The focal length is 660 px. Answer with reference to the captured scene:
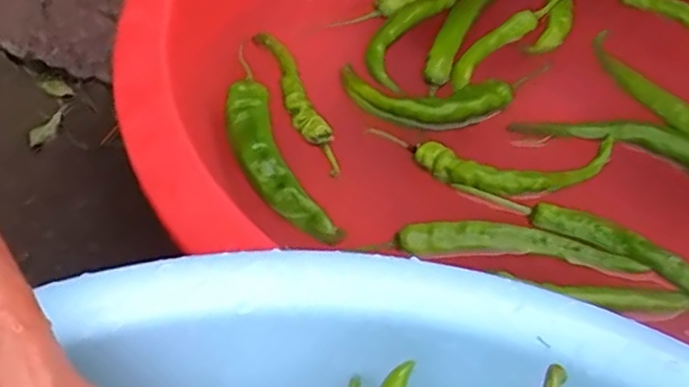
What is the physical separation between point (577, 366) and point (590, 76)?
37.9cm

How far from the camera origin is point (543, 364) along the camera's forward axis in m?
0.254

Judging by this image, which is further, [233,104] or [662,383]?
[233,104]

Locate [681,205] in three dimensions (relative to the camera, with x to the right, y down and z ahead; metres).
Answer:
(0.243, 0.008, 0.479)

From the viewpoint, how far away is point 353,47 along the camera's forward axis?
57.8 cm

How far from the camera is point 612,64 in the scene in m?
0.587

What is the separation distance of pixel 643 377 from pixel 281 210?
27.2 cm

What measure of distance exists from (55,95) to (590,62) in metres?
0.493

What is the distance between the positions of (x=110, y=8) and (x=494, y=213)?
17.99 inches

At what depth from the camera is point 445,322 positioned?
0.263 meters

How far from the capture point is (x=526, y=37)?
0.589 meters

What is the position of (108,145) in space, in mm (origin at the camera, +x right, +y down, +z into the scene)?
(-215, -44, 605)

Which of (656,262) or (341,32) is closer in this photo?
(656,262)

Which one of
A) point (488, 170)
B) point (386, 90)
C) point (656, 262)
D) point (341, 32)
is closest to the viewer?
point (656, 262)

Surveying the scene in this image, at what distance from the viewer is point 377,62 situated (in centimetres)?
55.3

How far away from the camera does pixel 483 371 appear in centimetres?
26.5

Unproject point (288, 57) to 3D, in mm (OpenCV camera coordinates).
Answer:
(-47, -113, 554)

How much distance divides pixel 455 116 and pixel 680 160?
16.9cm

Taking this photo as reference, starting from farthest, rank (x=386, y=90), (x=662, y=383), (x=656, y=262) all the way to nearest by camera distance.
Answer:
(x=386, y=90) > (x=656, y=262) > (x=662, y=383)

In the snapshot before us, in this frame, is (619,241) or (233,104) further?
(233,104)

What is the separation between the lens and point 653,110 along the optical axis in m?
0.534

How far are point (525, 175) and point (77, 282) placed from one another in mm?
317

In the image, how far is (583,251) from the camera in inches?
17.53
